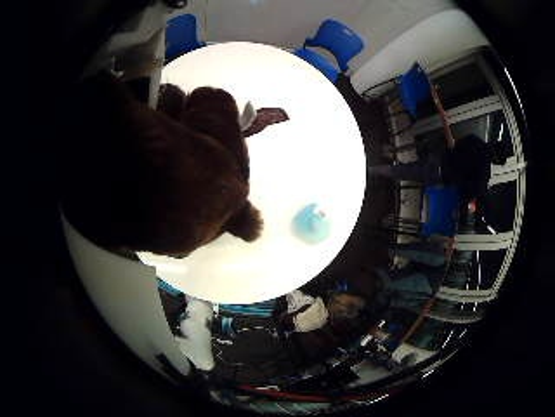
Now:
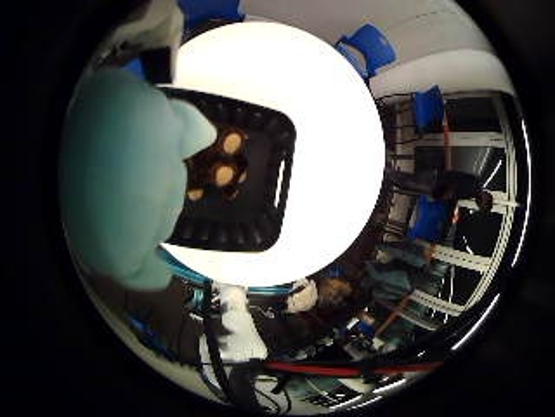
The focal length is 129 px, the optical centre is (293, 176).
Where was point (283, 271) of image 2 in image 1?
[246, 290]
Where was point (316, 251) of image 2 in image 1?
[283, 267]
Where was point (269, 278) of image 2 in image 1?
[232, 296]
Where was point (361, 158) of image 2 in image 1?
[327, 153]
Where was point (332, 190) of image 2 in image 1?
[289, 194]
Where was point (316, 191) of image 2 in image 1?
[267, 198]
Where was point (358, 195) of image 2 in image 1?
[331, 197]
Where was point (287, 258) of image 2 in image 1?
[246, 275]
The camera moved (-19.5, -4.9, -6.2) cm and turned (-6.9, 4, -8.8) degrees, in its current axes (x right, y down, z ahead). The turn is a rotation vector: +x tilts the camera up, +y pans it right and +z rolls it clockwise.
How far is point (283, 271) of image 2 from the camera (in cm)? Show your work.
Same point in image 1: (246, 290)
Lens distortion: too large to triangulate
Depth ≈ 41.4 cm
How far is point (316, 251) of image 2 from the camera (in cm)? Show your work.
Same point in image 1: (283, 267)
Lens distortion: too large to triangulate
Depth ≈ 47.1 cm
